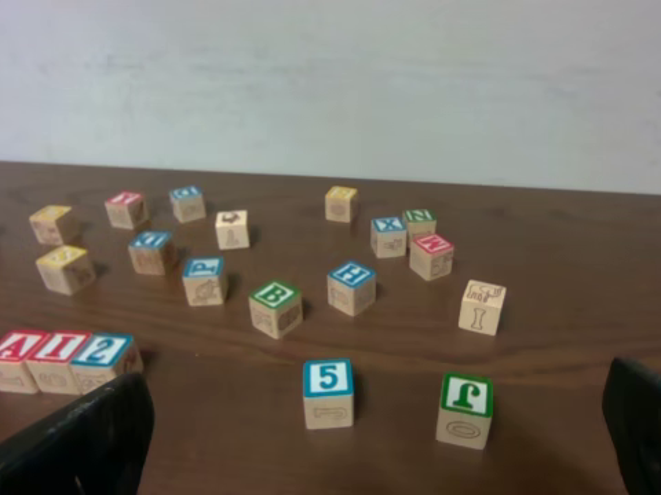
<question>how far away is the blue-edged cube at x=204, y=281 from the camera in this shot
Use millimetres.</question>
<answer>approximately 368 mm</answer>
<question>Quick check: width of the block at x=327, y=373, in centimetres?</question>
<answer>approximately 2.9 cm</answer>
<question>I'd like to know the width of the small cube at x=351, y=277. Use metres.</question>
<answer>approximately 0.039 m</answer>
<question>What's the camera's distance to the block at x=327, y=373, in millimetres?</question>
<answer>approximately 279 mm</answer>
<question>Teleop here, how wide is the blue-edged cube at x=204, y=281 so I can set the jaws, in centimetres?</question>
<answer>approximately 3.4 cm</answer>
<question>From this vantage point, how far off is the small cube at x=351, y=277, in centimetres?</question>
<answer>approximately 36.7 cm</answer>
